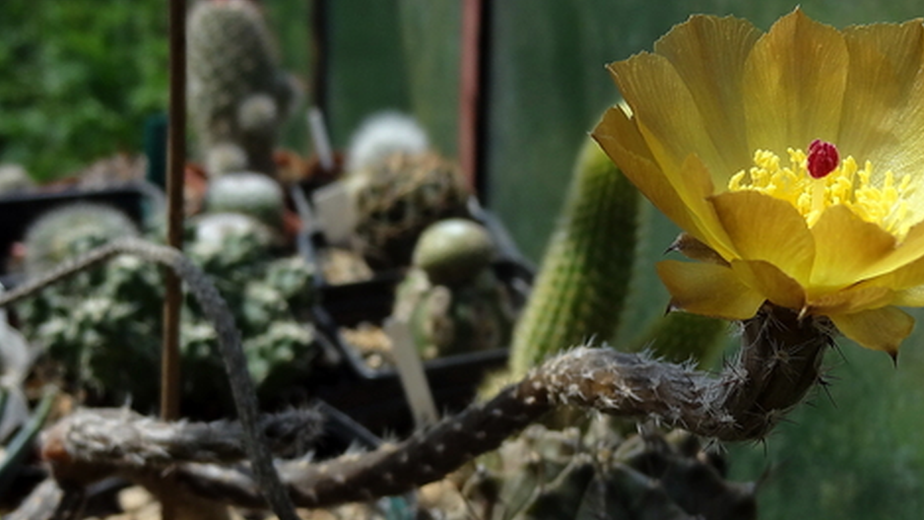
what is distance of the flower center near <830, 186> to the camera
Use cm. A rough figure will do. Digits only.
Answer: 25
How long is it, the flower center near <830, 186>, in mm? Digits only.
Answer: 29
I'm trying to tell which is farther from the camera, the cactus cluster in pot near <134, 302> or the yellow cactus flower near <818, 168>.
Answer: cactus cluster in pot
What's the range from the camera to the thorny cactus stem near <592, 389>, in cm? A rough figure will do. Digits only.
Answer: 26
